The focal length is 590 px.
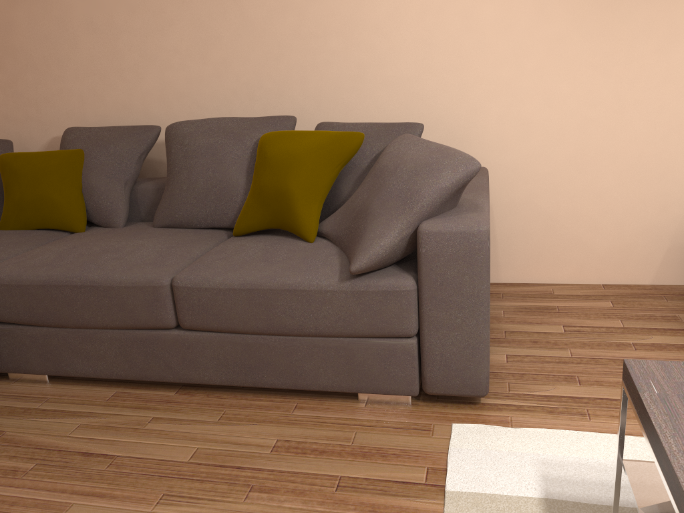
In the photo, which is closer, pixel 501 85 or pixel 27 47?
pixel 501 85

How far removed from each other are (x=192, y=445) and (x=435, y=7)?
2.54 meters

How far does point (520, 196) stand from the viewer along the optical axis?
3444 millimetres

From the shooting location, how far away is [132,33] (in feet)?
12.0

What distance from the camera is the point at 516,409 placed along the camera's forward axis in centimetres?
232

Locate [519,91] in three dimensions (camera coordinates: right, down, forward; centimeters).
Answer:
(98, -91, 327)

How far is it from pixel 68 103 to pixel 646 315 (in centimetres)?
372

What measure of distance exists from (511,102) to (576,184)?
1.96 feet

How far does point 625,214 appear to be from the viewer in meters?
3.35

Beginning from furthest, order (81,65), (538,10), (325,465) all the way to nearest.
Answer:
(81,65) > (538,10) > (325,465)

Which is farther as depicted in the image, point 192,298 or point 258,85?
point 258,85

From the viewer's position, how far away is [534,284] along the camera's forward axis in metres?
3.57

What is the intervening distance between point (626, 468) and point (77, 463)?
6.06 feet

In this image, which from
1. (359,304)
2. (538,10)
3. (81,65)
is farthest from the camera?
(81,65)

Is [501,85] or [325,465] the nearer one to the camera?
[325,465]

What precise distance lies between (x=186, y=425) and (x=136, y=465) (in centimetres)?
27

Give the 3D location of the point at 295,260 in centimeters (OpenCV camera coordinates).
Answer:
(-19, 2, 248)

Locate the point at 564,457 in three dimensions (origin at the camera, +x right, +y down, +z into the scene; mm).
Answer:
(757, 682, 2013)

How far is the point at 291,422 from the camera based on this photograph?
234cm

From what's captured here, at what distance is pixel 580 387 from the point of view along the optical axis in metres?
2.44

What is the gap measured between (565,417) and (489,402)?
29cm

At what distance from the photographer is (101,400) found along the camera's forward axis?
2.62 m

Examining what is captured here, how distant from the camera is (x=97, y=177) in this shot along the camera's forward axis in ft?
11.1
